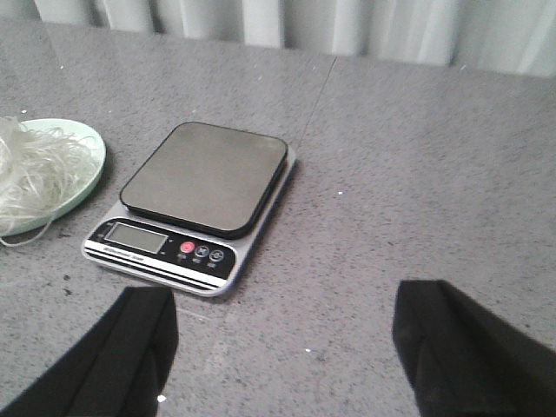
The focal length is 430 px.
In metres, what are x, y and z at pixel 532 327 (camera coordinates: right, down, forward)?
(0.204, 0.102, 0.344)

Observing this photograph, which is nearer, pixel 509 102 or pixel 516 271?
pixel 516 271

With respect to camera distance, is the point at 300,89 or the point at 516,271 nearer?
the point at 516,271

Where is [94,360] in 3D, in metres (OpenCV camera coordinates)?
(-0.034, 0.030, 0.080)

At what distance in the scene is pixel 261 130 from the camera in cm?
54.3

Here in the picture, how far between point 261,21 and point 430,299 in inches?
27.02

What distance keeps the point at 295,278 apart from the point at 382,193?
0.144m

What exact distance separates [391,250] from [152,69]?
47.0 centimetres

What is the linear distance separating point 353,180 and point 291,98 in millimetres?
181

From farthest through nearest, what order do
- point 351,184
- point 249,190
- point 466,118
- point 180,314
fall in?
point 466,118 > point 351,184 > point 249,190 > point 180,314

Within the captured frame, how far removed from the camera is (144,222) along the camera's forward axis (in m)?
0.408

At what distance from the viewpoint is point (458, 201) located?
0.444m

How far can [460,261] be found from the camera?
1.282 ft

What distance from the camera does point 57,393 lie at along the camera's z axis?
0.072 metres

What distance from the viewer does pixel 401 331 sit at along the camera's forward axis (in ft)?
0.331

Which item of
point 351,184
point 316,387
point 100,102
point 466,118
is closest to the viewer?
point 316,387

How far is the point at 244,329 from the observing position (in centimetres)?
34.9

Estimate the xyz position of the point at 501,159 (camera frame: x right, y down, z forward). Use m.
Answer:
(0.256, -0.044, 0.489)

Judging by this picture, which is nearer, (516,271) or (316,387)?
(316,387)

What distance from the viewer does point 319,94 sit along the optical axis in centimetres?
59.8

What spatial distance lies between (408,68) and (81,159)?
0.470 m

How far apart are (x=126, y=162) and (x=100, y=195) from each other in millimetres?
55

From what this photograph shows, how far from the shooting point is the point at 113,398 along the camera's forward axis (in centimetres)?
7.1
